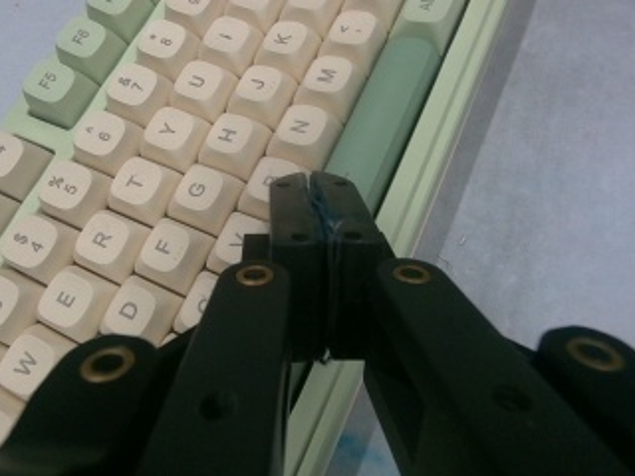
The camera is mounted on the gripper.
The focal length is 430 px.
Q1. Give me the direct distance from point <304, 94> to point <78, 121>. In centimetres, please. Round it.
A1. About 8 cm.

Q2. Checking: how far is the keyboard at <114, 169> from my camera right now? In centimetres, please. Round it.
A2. About 13 cm.

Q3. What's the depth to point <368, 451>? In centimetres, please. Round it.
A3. About 12 cm.

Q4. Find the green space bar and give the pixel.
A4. <385, 106>

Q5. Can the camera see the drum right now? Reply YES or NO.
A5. NO.

